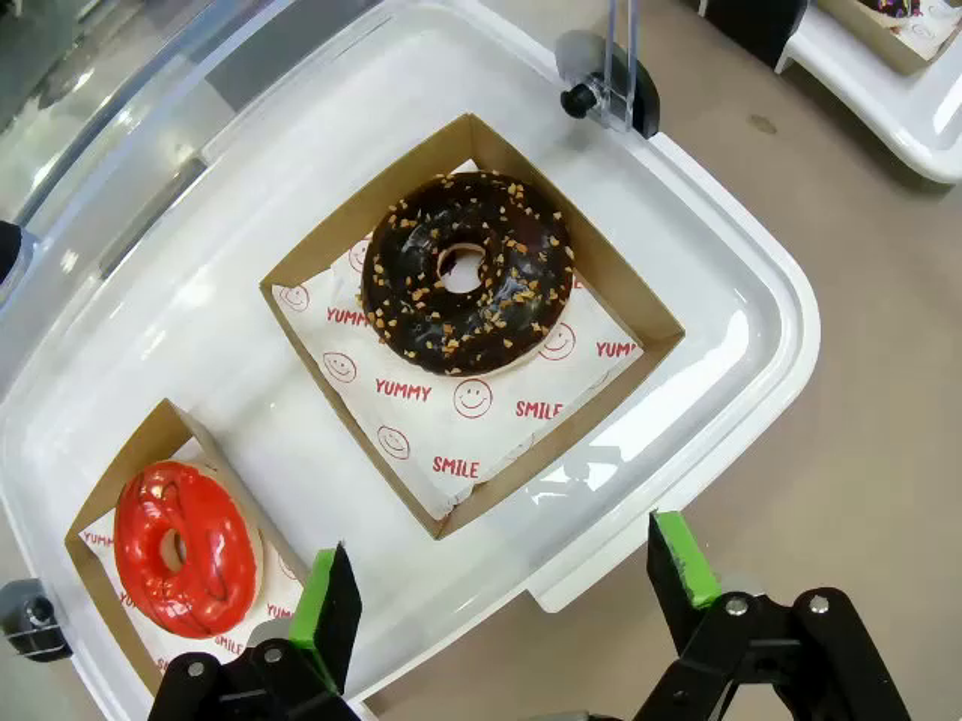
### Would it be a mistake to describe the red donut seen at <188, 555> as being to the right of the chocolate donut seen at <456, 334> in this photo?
yes

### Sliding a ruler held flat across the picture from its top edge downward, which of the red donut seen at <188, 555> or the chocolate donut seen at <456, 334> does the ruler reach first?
the chocolate donut

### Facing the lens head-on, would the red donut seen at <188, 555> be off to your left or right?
right

